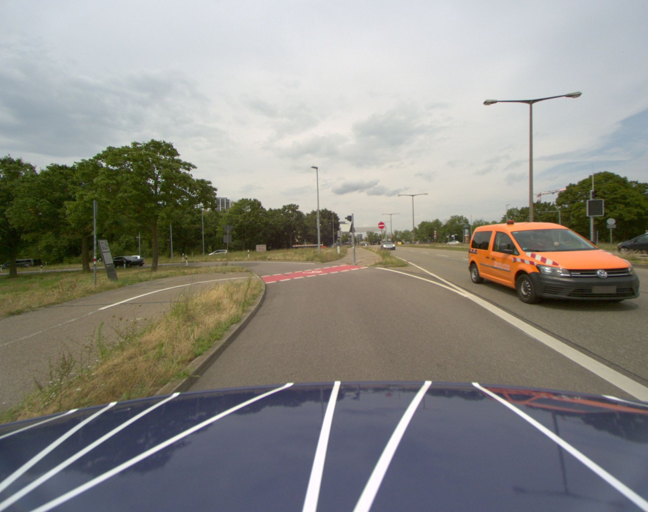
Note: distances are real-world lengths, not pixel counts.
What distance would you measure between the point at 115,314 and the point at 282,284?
6.08 m

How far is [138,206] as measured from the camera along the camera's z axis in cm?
2109

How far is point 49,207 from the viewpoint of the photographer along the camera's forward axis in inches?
956

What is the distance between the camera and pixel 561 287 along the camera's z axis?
572 centimetres

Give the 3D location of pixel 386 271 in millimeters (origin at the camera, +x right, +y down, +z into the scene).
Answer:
(3319, 821, 14035)

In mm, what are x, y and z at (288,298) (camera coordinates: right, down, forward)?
(-1083, 1340, 8561)

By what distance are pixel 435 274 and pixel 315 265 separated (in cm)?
1119

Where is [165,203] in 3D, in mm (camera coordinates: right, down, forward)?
(-11792, -3928, 20606)

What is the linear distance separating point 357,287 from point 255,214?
52.6m

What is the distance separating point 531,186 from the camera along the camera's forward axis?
1626 centimetres

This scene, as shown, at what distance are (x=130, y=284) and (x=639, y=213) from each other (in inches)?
2388

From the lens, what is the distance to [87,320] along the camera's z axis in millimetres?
6413

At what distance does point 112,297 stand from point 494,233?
12533 mm

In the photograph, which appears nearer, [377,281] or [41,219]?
[377,281]

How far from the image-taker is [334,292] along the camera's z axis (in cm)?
953

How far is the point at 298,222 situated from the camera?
64.6m

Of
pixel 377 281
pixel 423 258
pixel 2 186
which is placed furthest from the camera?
pixel 2 186

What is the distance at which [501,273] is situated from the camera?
6367 mm

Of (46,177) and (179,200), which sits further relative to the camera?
(46,177)

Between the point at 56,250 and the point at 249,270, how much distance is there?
61.3m

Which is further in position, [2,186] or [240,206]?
[240,206]

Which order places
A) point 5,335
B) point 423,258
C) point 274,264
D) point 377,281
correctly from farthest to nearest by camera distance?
1. point 274,264
2. point 423,258
3. point 377,281
4. point 5,335

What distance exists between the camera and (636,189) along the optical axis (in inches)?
1591
